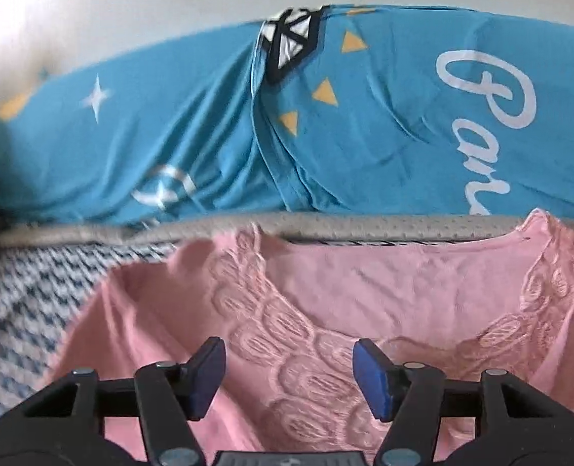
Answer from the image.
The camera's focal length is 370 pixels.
the point at (536,285) range from camera (m) = 0.190
the point at (101,293) depth value (m) = 0.217
depth of the point at (289,59) (m) = 0.279
Euclidean distance the point at (536,285) to the point at (548,266) (m) = 0.022
nearest to cam (the point at (454,374)|the point at (153,171)) = point at (454,374)
closest between the point at (88,121) and the point at (548,266) = point at (548,266)
